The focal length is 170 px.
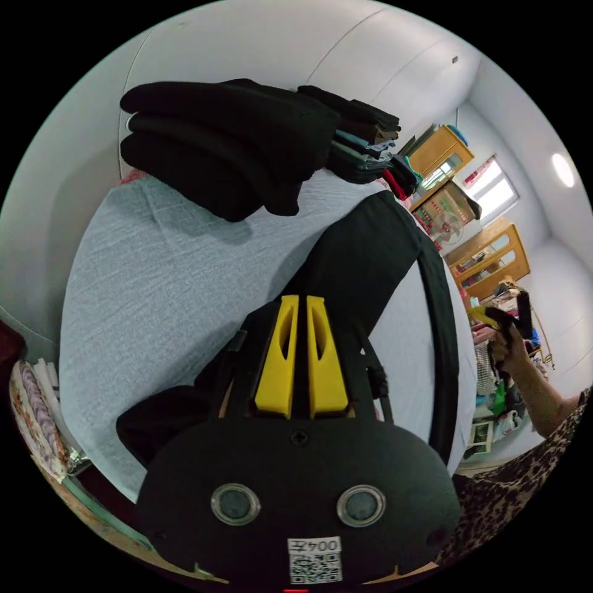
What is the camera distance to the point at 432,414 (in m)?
0.27

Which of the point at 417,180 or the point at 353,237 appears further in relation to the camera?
the point at 417,180

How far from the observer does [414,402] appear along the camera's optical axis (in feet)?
0.83

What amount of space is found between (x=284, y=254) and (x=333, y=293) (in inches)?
3.46

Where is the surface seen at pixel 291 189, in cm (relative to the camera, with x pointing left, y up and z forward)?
(0.9, 13.3, 18.3)

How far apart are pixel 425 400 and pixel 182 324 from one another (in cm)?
43.4

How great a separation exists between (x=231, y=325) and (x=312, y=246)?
0.18m

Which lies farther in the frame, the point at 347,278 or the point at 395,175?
the point at 395,175

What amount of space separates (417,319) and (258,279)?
0.37 meters

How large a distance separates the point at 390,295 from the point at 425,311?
17.9 cm

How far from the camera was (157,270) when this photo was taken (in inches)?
5.78

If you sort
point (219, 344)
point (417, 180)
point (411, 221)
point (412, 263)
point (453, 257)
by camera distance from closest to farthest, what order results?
point (219, 344)
point (412, 263)
point (411, 221)
point (417, 180)
point (453, 257)

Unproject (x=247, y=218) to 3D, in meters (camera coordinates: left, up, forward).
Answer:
(0.075, 0.121, 0.232)

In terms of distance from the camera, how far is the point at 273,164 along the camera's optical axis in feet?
0.52

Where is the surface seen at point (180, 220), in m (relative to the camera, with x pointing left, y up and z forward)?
(0.152, 0.104, 0.179)

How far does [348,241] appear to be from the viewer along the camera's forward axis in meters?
0.32

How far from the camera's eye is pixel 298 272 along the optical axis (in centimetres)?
23.7

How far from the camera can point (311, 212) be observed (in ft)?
1.04

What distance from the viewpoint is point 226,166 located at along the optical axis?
0.513ft

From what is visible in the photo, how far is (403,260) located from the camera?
0.42 meters

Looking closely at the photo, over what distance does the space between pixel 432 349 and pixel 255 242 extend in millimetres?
453

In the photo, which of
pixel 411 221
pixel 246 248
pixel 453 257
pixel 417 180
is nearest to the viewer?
pixel 246 248

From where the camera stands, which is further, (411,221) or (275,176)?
(411,221)
